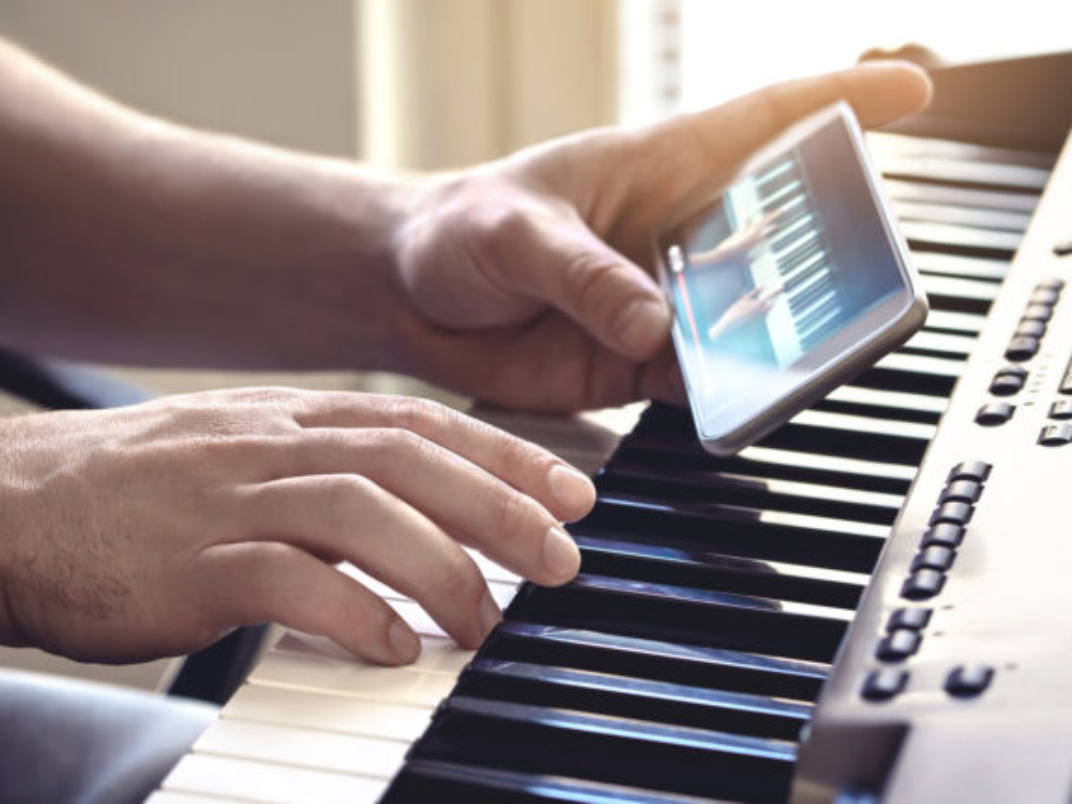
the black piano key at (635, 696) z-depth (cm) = 55.7
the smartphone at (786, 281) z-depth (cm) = 68.8
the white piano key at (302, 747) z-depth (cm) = 54.5
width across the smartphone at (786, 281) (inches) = 3.1
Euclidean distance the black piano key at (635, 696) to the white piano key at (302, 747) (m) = 0.080
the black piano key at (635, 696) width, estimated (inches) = 0.3
